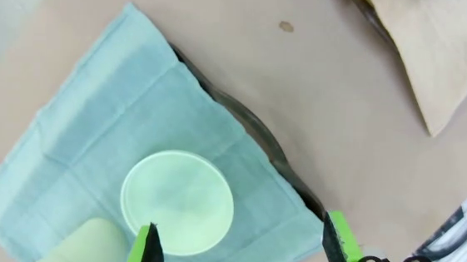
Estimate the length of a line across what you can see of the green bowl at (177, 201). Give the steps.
True size ≈ 11.4 cm
Edge pixels: (129, 172), (227, 231)
Size in the image = √((227 − 129)² + (231 − 172)²) = 114 px
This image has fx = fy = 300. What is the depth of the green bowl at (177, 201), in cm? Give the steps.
Distance from the camera = focal length × true size / size in the image = 300 × 11.4 / 114 = 30.0 cm
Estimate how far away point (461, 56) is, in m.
0.289
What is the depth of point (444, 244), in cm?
49.5
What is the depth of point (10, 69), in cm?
33.3
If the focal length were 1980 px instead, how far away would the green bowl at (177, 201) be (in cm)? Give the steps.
Distance from the camera = focal length × true size / size in the image = 1980 × 11.4 / 114 = 198.0 cm
